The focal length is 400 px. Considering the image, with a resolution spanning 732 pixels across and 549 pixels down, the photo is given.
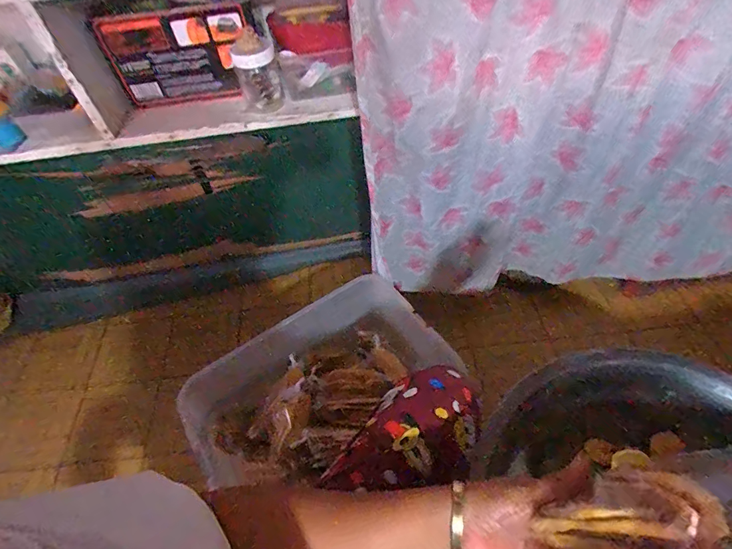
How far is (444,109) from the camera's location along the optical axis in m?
0.679

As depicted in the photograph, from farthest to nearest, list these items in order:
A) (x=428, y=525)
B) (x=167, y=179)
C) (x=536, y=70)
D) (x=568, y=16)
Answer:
1. (x=167, y=179)
2. (x=536, y=70)
3. (x=568, y=16)
4. (x=428, y=525)

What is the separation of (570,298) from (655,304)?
0.234 m

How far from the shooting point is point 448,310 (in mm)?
1191

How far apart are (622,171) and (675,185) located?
0.155 m

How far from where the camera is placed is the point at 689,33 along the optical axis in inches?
25.92

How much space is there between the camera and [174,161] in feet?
2.960

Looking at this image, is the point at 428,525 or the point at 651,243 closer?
the point at 428,525

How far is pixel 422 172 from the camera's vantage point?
0.784m

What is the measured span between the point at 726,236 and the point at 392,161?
887 millimetres

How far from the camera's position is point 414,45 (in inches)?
24.05

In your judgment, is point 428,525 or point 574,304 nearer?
point 428,525

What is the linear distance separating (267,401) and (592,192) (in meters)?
0.846

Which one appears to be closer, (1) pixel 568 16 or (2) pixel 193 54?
(1) pixel 568 16

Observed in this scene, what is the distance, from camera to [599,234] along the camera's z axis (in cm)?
103.1

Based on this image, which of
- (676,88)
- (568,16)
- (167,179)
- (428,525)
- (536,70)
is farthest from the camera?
(167,179)

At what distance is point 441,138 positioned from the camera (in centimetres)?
72.6

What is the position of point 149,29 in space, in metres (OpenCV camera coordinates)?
(-0.354, -0.399, 0.657)

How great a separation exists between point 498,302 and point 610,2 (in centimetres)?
76.8

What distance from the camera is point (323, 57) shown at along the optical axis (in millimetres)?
689

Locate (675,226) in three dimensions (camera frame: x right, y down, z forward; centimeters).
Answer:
(77.6, -12.1, 101.1)

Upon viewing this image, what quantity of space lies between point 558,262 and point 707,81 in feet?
1.644

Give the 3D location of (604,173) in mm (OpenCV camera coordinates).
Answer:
(520, -221, 881)
